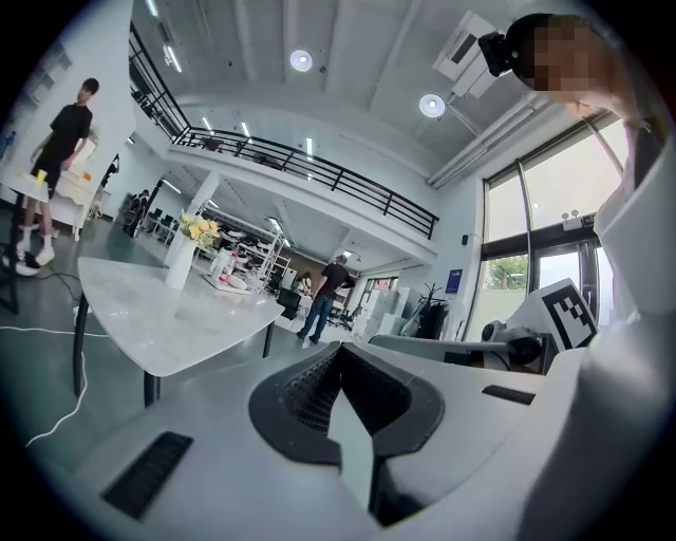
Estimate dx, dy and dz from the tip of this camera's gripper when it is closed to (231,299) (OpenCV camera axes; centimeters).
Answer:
(-64.9, 14.4, 72.8)

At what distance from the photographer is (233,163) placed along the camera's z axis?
2.825 meters

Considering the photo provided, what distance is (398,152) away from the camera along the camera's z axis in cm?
377.2

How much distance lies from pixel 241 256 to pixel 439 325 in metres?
3.871

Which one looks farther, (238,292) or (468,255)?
(468,255)

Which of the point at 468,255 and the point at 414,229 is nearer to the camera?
the point at 468,255

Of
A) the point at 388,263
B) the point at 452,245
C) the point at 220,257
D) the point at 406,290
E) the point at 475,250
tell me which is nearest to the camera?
the point at 220,257

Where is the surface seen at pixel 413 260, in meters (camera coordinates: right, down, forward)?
(2.031, -0.165, 4.153)

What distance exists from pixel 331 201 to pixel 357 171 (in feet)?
4.897

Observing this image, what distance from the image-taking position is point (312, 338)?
2773mm

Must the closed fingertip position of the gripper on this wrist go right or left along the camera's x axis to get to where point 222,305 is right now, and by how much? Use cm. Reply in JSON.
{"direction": "left", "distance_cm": 58.7}

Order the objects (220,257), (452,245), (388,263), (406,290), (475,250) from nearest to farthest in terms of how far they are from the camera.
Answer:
(220,257) → (475,250) → (452,245) → (406,290) → (388,263)

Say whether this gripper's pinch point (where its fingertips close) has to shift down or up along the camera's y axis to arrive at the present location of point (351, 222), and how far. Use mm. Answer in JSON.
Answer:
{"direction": "up", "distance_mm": 952}

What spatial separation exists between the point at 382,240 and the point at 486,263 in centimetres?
208.3

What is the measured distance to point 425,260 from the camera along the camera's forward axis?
3.371m

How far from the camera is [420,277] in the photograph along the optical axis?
3687 mm

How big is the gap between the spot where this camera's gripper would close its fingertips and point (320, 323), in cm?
279.9

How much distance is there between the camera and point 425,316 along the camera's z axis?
2.378 m

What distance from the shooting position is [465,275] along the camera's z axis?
2378 mm

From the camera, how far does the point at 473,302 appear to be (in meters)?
2.241

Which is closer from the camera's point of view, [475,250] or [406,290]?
[475,250]

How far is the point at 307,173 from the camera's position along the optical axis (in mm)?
3560

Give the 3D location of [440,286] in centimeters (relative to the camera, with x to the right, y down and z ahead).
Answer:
(203.8, 41.1, 288.5)

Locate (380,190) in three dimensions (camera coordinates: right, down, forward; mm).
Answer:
(1027, -1889, 3697)

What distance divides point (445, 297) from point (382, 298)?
1782 mm

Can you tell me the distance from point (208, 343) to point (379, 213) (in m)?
3.369

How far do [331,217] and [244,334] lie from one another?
9.701ft
